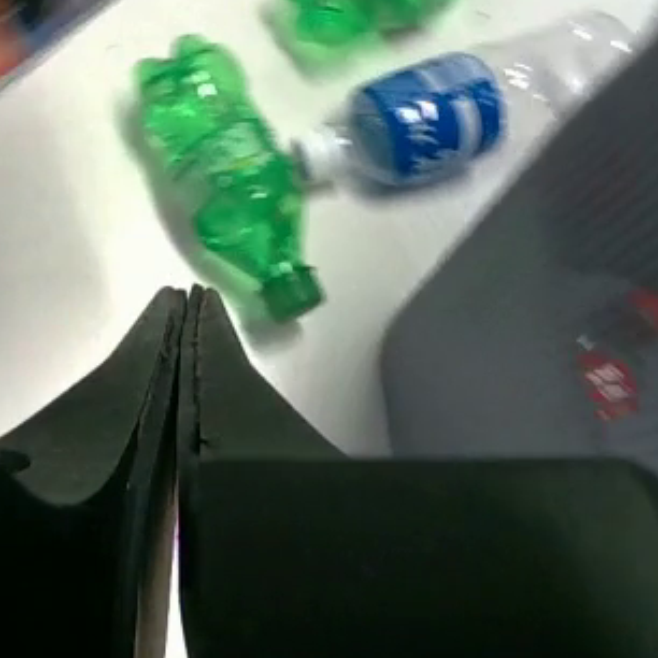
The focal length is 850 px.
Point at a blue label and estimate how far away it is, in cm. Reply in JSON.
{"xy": [441, 108], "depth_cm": 46.3}
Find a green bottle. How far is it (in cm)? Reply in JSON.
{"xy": [211, 145], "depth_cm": 42.7}
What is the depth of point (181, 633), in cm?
6.0
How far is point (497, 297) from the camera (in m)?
0.322
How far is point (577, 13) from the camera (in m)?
0.592
